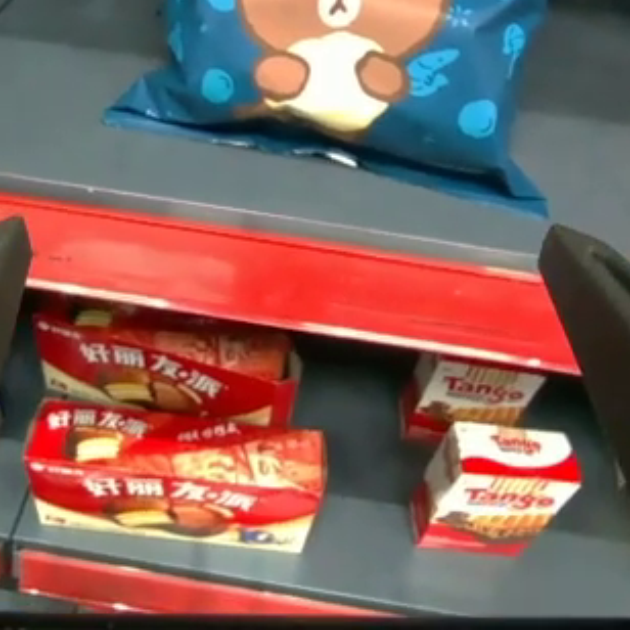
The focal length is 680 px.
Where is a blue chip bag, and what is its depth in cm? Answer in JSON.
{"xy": [356, 5], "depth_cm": 28.5}
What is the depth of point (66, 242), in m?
0.293
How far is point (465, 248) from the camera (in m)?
0.297
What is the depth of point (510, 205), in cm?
31.7
